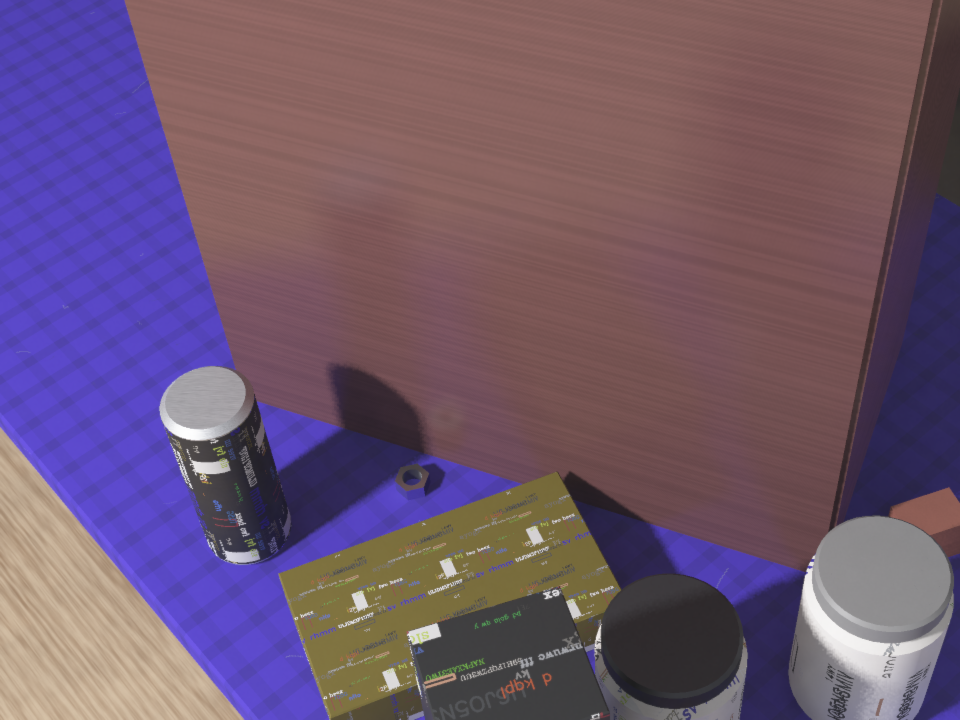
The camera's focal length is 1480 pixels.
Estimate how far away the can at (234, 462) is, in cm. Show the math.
True size ≈ 5.1 cm
Endpoints: (184, 479), (271, 451)
Size in the image = √((271 − 184)² + (479 − 451)²) = 91 px
Depth = focal length × true size / size in the image = 1480 × 5.1 / 91 = 82.9 cm
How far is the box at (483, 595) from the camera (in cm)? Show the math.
True size ≈ 17.7 cm
Endpoints: (308, 660), (601, 552)
Size in the image = √((601 − 308)² + (660 − 552)²) = 312 px
Depth = focal length × true size / size in the image = 1480 × 17.7 / 312 = 84.0 cm
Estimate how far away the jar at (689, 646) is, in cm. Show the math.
True size ≈ 7.5 cm
Endpoints: (595, 646), (745, 646)
Size in the image = 745 − 595 = 150 px
Depth = focal length × true size / size in the image = 1480 × 7.5 / 150 = 74.0 cm
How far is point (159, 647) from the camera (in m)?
1.707
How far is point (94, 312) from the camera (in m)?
1.056
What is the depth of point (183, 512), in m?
0.937
